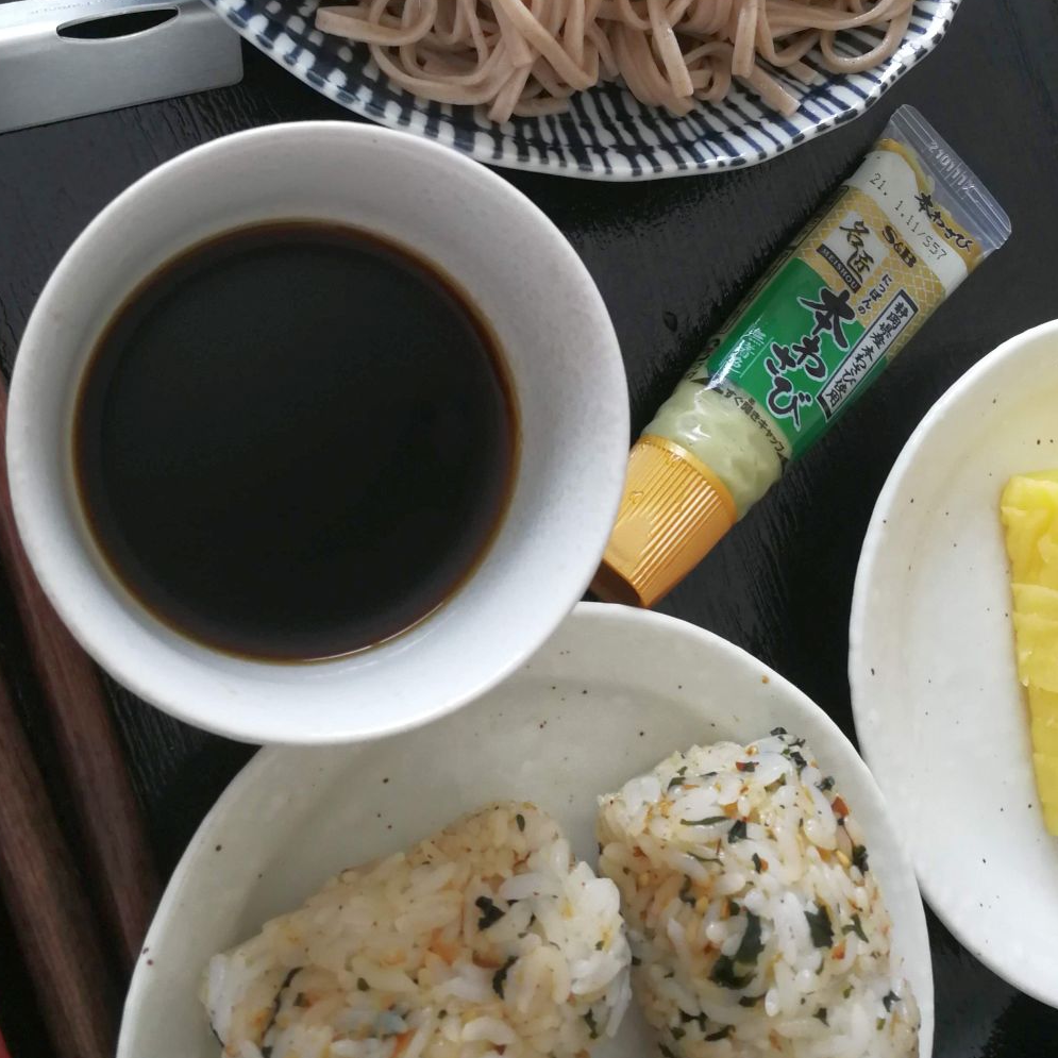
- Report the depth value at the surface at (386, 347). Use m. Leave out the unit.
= 0.349
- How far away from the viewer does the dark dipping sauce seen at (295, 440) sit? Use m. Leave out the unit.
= 0.341
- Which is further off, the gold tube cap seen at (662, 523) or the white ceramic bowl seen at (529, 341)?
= gold tube cap
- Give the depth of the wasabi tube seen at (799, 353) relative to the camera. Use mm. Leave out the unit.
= 418
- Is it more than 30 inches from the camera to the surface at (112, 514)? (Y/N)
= N
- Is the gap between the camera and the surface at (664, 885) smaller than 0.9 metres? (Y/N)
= Y
